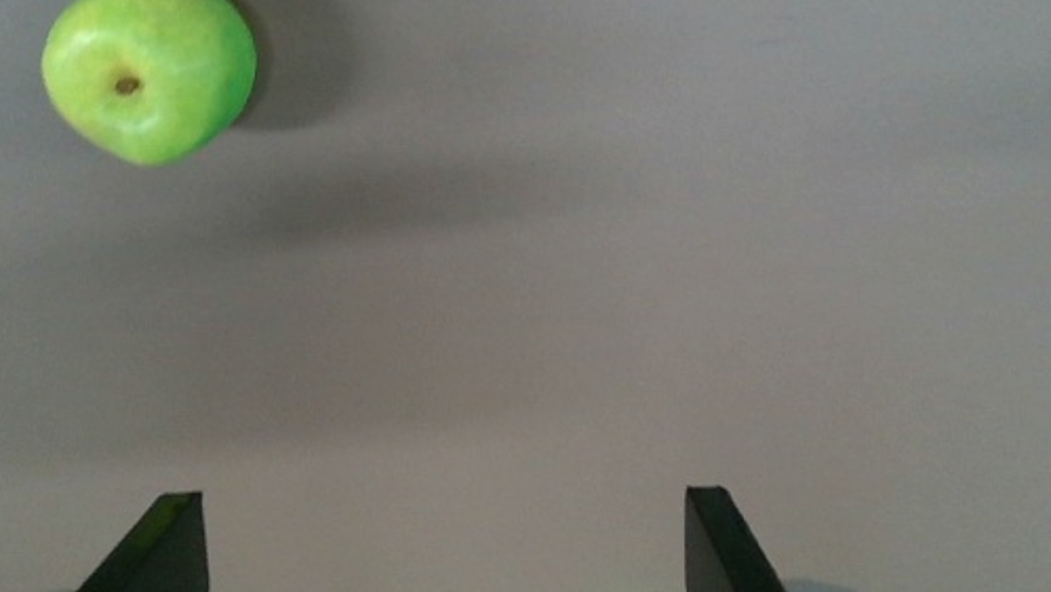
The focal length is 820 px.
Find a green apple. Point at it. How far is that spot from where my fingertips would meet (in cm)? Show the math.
Where the fingertips would meet: at (446, 504), depth ≈ 16.4 cm
Green apple: at (150, 57), depth ≈ 31.4 cm
Forward = object depth − fingertip depth = 31.4 − 16.4 = 15.0 cm
Right of the fingertips ≈ -12.4 cm
Down from the fingertips ≈ -11.8 cm
Straight-line distance = √(forward² + right² + down²) = √(15.0² + (-12.4)² + (-11.8)²) = 22.8 cm
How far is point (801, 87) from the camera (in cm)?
38.0
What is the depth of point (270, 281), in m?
0.431
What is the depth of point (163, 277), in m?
0.431
